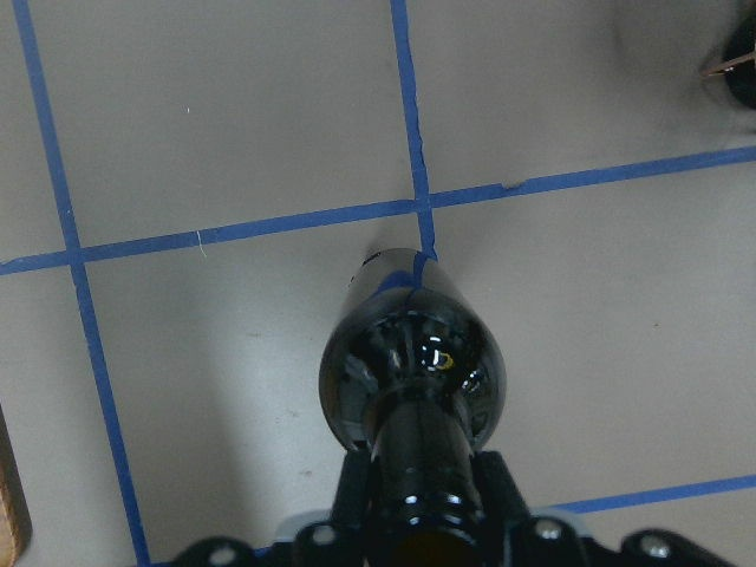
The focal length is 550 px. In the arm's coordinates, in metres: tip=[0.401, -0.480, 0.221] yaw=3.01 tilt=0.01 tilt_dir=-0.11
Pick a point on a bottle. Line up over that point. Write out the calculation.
Bottle: at (414, 378)
Going straight down, the gripper lands at: (400, 336)
Offset right in the image ≈ 0.000 m
Offset up in the image ≈ 0.026 m (measured parallel to the ground, though from here the point appears below the landing spot)
Image right, in the arm's axes = (cos(yaw), sin(yaw)) = (cos(3.01), sin(3.01)) = (-0.991, 0.131)
Image up, in the arm's axes = (-sin(yaw), cos(yaw)) = (-0.131, -0.991)
Move = offset right × image right + offset up × image up = 0.000 × (-0.991, 0.131) + 0.026 × (-0.131, -0.991) = (-0.003, -0.026) m
Goal = tip + move = (0.401, -0.480) + (-0.003, -0.026) = (0.398, -0.506) m
Distance to move = √((-0.003)² + (-0.026)²) = 0.026 m
Lined up already (within 0.02 m)? 0.026 ≥ 0.02, so no
